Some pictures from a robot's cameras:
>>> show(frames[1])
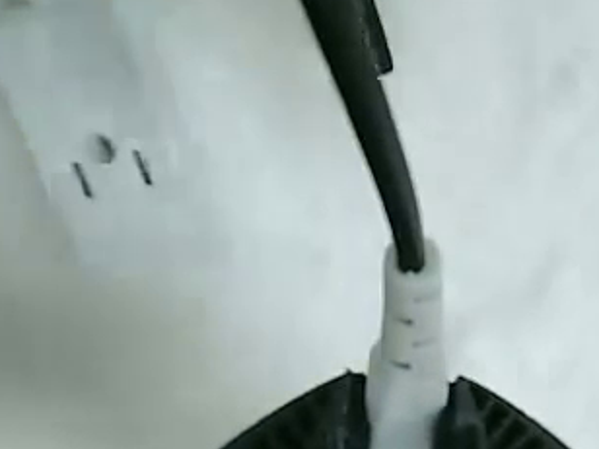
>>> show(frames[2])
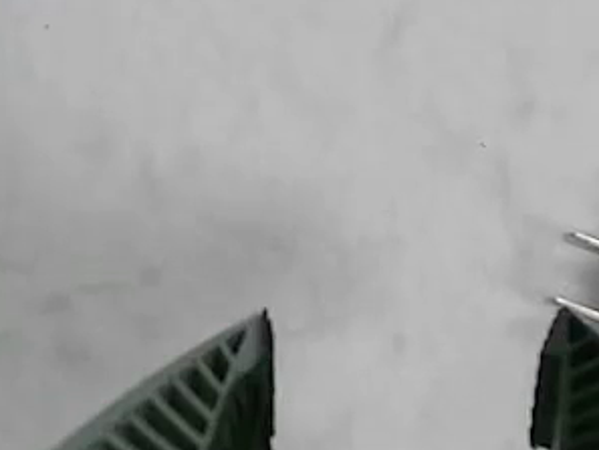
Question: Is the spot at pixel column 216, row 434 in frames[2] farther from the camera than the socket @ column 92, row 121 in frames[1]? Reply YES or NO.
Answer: NO

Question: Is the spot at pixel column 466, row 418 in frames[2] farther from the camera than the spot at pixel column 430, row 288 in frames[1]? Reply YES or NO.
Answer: YES

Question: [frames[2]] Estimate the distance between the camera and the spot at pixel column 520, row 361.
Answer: approximately 18 cm

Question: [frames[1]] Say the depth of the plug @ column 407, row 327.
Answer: approximately 13 cm

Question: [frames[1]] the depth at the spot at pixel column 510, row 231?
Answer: approximately 17 cm

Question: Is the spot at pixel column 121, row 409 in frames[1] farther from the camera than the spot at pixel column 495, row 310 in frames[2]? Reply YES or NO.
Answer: YES

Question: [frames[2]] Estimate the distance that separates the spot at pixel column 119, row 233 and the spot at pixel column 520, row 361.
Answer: approximately 9 cm

